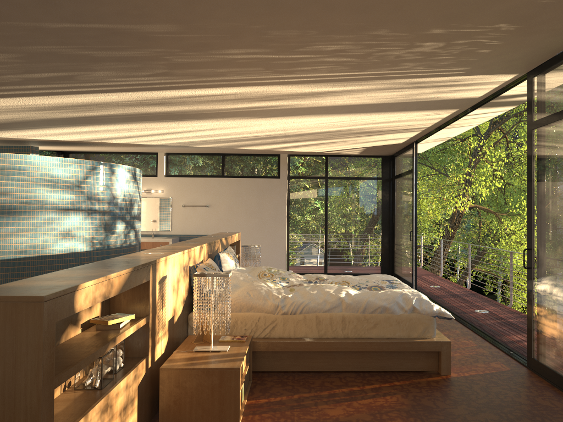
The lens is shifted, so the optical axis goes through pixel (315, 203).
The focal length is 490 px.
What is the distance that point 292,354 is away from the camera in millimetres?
3890

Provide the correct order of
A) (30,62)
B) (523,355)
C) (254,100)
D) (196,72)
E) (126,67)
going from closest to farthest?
(30,62)
(126,67)
(196,72)
(254,100)
(523,355)

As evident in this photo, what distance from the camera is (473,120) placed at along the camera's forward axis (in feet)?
21.9

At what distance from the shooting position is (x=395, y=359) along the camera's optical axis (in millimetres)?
3917

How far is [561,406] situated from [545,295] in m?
0.86

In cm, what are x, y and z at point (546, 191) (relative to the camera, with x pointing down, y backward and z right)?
(-10, -378, 180)

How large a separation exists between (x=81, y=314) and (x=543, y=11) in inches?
115

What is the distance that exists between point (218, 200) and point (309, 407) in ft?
23.0

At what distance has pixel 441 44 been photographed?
9.69 feet

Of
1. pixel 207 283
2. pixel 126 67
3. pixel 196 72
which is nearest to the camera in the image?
pixel 126 67

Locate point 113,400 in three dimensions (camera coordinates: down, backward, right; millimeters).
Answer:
(950, -2340, -974)

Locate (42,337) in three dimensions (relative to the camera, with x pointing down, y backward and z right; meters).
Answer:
(0.47, -1.69, -0.95)

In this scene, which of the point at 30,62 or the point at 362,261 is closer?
the point at 30,62

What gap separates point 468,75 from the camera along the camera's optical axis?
3.89 m

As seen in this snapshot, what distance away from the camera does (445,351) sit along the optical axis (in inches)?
152

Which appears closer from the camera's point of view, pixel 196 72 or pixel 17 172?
pixel 196 72

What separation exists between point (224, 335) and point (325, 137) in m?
3.16

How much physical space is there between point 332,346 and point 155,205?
6.85 metres

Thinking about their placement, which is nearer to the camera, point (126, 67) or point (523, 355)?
point (126, 67)

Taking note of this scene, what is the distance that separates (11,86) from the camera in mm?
2584

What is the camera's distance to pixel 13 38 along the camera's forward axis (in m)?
2.02

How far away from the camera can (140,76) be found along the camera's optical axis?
2.73m

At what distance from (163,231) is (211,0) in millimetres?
8322
